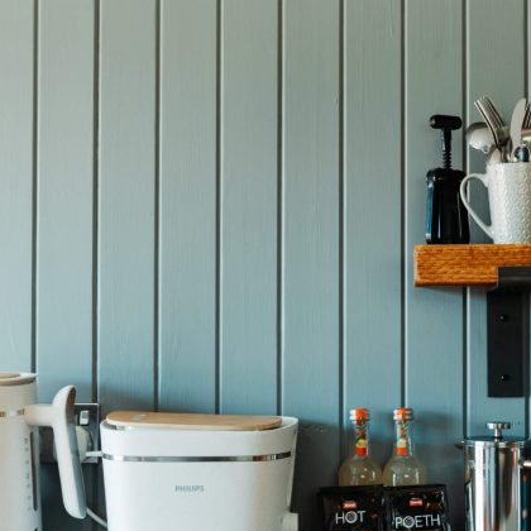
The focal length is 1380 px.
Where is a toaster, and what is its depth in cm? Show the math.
Pixel: (197, 488)
Opposite edges: (106, 488), (291, 491)
Size in the image = √((291 - 106)² + (491 - 488)²) = 185 px
True size ≈ 23.1 cm
Distance = focal length × true size / size in the image = 1380 × 23.1 / 185 = 172.3 cm
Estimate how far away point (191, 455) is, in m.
1.723
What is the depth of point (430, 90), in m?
1.888
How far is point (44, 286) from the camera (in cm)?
188.1
